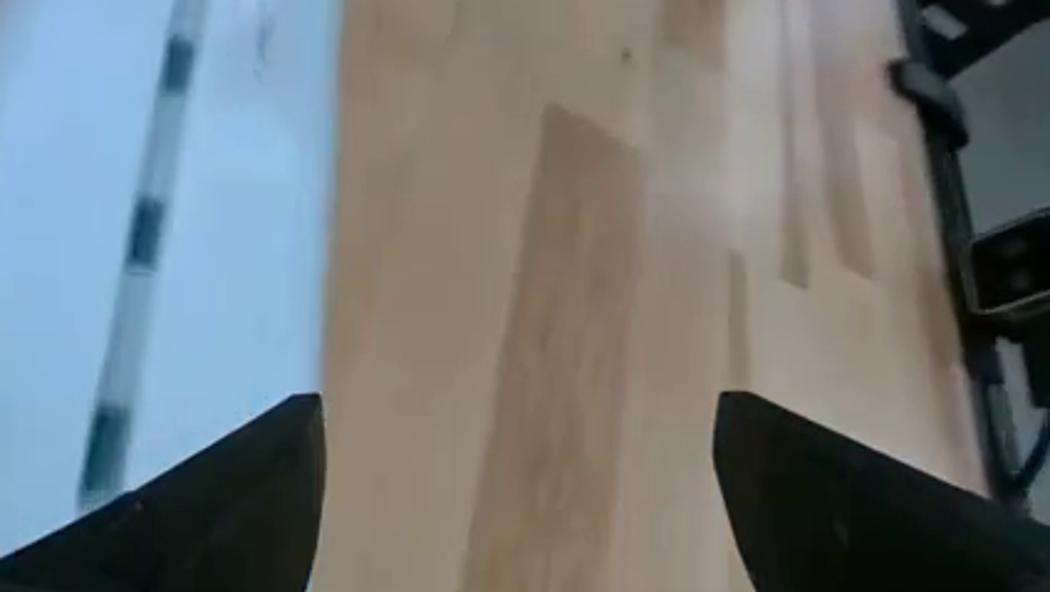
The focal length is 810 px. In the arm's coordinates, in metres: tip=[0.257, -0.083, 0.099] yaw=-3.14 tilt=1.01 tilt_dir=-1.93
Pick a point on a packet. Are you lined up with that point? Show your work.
Packet: pixel (80, 308)
Where the gripper would land if lowered straight down: (271, 589)
Offset right in the image ≈ -0.058 m
Offset up in the image ≈ 0.043 m
Image right, in the arm's axes = (cos(yaw), sin(yaw)) = (cos(-3.14), sin(-3.14)) = (-1.000, -0.002)
Image up, in the arm's axes = (-sin(yaw), cos(yaw)) = (0.002, -1.000)
Move = offset right * image right + offset up * image up = -0.058 * (-1.000, -0.002) + 0.043 * (0.002, -1.000) = (0.058, -0.043) m
Target = tip + move = (0.257, -0.083) + (0.058, -0.043) = (0.315, -0.126) m
Length of the move = sqrt(0.058^2 + (-0.043)^2) = 0.072 m
Lined up (within 0.02 m)? 0.072 >= 0.02, so no
